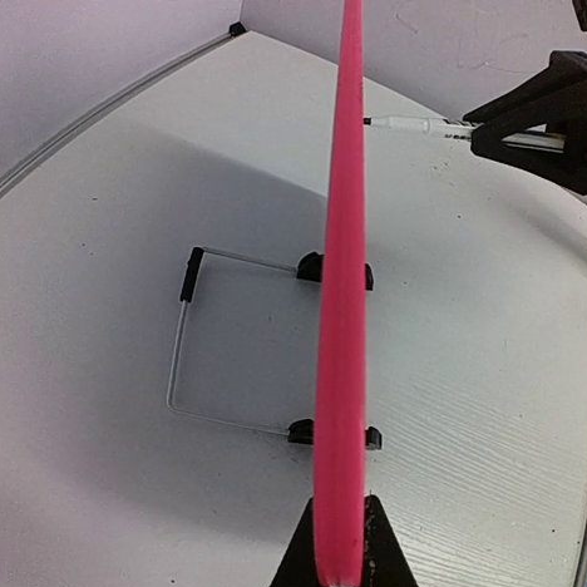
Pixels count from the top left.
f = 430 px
How far sideways, vertically and forward or back is the marker at (440, 128) from the tool tip? Report lengths in centimeters. Round it. Right 5 centimeters, then up 8 centimeters, then forward 15 centimeters
